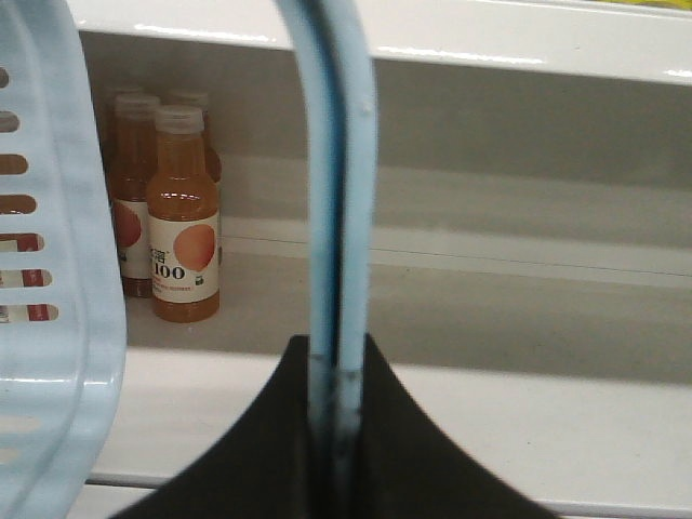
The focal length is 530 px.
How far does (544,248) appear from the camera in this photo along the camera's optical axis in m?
0.657

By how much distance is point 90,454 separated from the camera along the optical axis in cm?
23.6

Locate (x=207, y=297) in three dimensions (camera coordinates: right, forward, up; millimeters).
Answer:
(-118, 501, -58)

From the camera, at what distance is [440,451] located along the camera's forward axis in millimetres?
78

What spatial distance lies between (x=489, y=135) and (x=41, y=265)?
48.2 cm

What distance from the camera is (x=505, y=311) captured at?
1.845 feet

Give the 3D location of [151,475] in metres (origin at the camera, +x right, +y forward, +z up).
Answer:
(-0.115, 0.342, -0.152)

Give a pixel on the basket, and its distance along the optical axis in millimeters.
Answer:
(65,323), 253 millimeters

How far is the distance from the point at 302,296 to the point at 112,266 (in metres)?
0.319

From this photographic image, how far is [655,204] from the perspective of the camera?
2.054 feet

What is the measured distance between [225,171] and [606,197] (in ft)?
1.441

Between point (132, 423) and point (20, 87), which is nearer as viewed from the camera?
point (20, 87)

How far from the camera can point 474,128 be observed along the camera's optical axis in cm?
58.9

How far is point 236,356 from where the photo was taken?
0.459 metres

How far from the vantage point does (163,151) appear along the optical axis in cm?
45.0

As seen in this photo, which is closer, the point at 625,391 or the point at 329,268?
the point at 329,268

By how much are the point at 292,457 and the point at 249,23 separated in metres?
0.184

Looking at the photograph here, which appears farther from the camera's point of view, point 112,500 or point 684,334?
point 684,334
